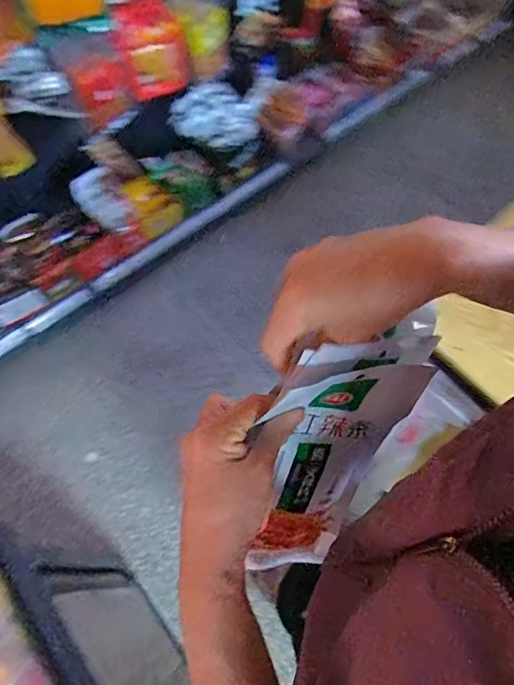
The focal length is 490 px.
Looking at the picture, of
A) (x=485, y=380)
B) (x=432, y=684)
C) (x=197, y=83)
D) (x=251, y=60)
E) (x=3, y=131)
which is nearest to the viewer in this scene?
(x=432, y=684)

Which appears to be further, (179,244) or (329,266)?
(179,244)

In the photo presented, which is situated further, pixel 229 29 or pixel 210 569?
pixel 229 29

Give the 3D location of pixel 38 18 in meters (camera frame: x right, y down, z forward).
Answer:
(-0.472, -0.704, 1.046)

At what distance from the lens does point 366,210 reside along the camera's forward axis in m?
1.838

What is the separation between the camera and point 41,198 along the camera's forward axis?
137.8 cm

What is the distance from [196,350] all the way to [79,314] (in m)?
0.374

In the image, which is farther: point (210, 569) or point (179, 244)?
point (179, 244)

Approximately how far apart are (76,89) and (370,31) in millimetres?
1178

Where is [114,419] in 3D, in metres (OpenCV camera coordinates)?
(-0.435, 0.233, 1.551)

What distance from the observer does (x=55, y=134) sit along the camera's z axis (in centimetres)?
135.8

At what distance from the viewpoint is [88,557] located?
1321mm

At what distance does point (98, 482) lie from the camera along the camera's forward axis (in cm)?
144.8

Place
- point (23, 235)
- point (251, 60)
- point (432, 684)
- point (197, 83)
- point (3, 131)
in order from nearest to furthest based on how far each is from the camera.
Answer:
point (432, 684) < point (3, 131) < point (23, 235) < point (197, 83) < point (251, 60)

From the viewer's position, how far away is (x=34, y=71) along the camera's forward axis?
114.4 centimetres

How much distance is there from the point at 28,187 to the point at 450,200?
56.24 inches

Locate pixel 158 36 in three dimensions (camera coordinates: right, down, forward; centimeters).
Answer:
(-26.2, -81.7, 127.4)

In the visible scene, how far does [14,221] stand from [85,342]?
1.355 feet

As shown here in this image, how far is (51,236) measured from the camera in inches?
55.69

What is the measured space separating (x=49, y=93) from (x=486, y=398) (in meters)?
1.173

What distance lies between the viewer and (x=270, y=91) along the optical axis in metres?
1.648

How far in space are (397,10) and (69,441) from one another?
2084mm

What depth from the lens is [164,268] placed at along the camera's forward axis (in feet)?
5.242
